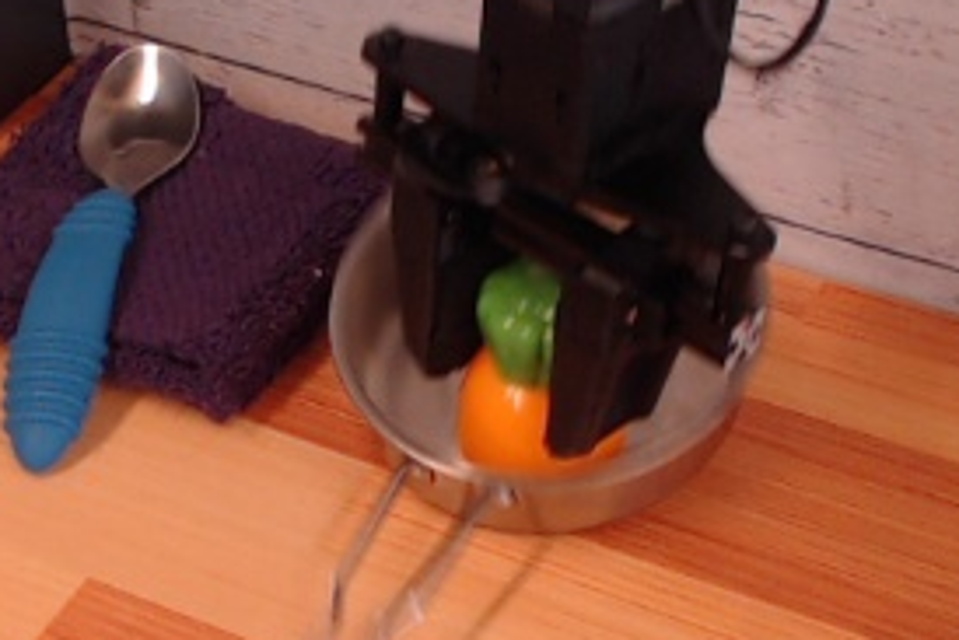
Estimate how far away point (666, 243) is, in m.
0.410
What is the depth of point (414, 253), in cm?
44.4
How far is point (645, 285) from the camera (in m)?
0.408
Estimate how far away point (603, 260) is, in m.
0.411
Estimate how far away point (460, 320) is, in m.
0.461
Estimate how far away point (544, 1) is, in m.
0.388
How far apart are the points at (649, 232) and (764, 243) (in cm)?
2.8
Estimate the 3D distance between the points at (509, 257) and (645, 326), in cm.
5.5
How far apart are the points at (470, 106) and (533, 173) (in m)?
0.024
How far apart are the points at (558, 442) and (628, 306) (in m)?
0.044
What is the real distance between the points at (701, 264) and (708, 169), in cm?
2.0
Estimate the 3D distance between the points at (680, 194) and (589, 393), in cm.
4.6
